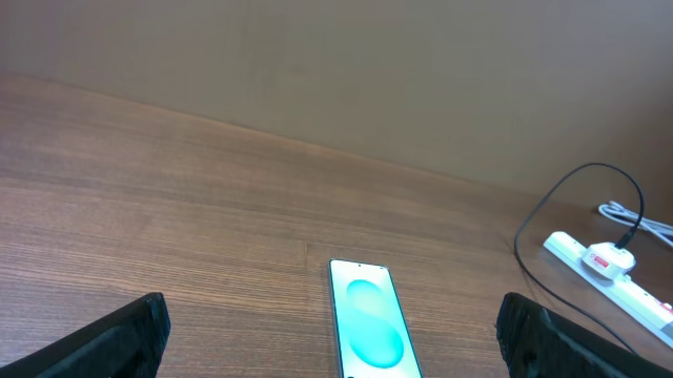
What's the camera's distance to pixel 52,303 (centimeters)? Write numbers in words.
twenty-four centimetres
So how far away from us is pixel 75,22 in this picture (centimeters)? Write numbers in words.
forty-eight centimetres
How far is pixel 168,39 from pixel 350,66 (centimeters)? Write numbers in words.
twenty-eight centimetres
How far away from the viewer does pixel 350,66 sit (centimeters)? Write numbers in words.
fifty-six centimetres
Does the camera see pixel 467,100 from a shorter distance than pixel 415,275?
no
